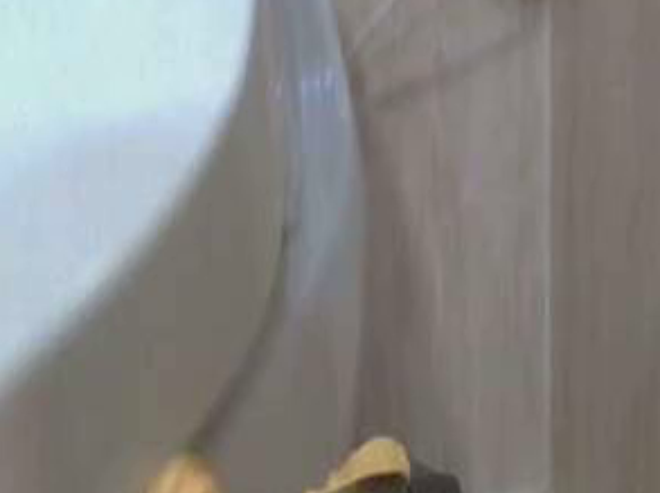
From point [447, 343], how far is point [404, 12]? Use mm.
Best guess: 279 mm.

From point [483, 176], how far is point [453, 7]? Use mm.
Best guess: 139 mm.

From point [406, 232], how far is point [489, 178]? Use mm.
Best guess: 102 mm.

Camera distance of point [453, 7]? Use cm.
I'd estimate 75.5 cm.

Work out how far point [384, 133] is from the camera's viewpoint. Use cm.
Looks like 77.8 cm.

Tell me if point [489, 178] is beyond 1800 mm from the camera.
No

